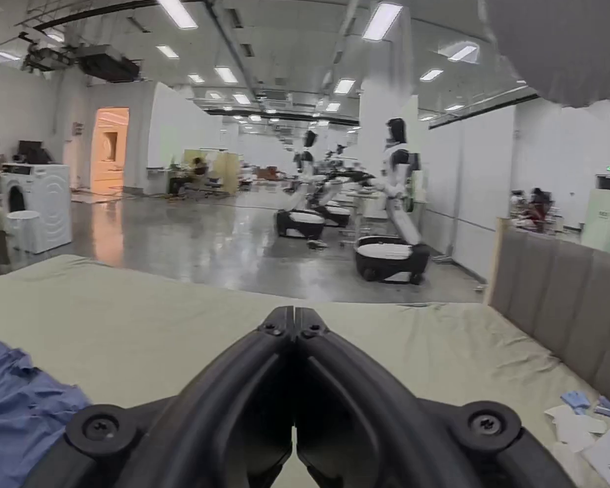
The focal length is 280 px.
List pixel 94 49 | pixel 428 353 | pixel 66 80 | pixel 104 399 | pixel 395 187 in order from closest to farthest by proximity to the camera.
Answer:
pixel 104 399, pixel 428 353, pixel 395 187, pixel 94 49, pixel 66 80

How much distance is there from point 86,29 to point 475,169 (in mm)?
9265

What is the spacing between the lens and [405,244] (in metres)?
2.705

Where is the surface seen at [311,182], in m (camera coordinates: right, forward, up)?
(0.097, 3.883, 0.862)

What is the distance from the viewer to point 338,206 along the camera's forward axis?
538.1 centimetres

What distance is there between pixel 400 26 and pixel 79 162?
30.928 ft

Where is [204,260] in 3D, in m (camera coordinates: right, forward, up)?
(-1.039, 2.807, -0.196)

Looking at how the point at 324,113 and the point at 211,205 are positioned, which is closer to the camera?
the point at 211,205

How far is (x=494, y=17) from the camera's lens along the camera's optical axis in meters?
0.795

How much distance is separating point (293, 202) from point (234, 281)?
6.473 ft

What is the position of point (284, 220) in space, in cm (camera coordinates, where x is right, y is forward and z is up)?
(-30.1, 402.3, 33.7)

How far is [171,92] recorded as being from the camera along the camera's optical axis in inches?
259.29

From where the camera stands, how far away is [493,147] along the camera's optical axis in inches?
93.91

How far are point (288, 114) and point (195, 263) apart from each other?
6.273 metres

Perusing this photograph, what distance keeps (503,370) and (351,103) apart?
8449 mm

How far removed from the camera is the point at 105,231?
123.15 inches

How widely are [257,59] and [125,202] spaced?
5997 mm

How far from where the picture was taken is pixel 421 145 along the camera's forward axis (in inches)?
165.29

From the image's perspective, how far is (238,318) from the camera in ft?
2.881

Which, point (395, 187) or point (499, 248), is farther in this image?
point (395, 187)

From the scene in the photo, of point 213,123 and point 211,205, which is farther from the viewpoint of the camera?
point 213,123

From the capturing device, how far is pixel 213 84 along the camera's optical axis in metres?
7.354

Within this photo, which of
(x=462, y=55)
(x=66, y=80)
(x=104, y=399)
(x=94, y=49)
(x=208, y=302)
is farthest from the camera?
(x=462, y=55)
